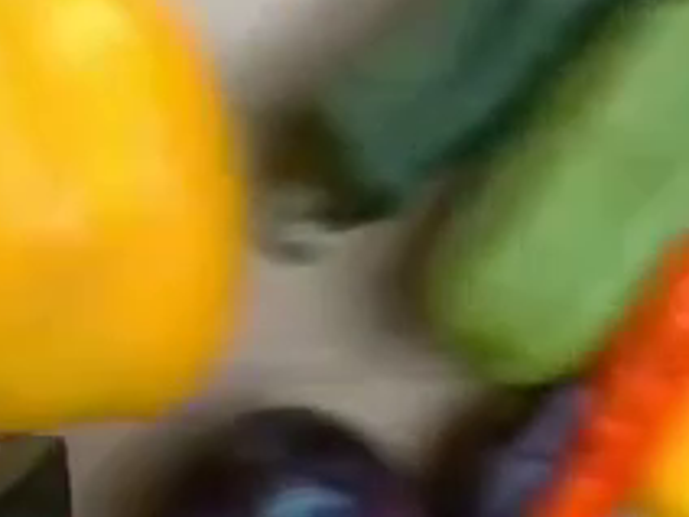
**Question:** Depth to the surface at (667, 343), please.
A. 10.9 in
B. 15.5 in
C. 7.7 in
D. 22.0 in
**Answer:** A

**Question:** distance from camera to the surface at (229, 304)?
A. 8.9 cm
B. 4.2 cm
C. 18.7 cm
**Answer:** C

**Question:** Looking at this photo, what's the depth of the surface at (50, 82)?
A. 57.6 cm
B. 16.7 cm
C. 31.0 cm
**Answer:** B

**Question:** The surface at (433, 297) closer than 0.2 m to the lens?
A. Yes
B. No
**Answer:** B

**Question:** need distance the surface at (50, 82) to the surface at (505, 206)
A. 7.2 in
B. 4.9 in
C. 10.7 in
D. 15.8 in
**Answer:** B

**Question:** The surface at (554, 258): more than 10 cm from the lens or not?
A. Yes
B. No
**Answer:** A

